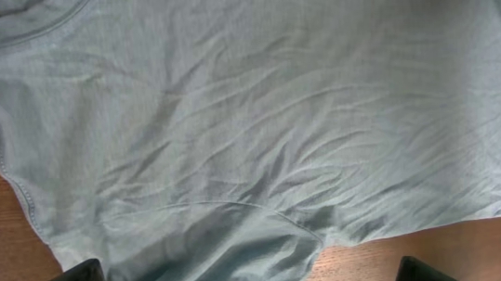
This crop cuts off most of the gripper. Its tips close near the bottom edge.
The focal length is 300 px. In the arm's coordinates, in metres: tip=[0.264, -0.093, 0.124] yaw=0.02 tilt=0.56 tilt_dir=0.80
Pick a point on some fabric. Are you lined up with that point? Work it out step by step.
Fabric: at (230, 134)
Going straight down, the gripper lands at: (175, 200)
Error right in the image: about 0.041 m
Error up in the image: about 0.049 m
Image right, in the arm's axes = (cos(yaw), sin(yaw)) = (cos(0.02), sin(0.02)) = (1.000, 0.020)
Image up, in the arm's axes = (-sin(yaw), cos(yaw)) = (-0.020, 1.000)
Move = error right * image right + error up * image up = 0.041 * (1.000, 0.020) + 0.049 * (-0.020, 1.000) = (0.040, 0.050) m
Goal = tip + move = (0.264, -0.093) + (0.040, 0.050) = (0.304, -0.043) m
Distance to move = sqrt(0.040^2 + 0.050^2) = 0.064 m
Lined up (within 0.02 m)? 0.064 >= 0.02, so no
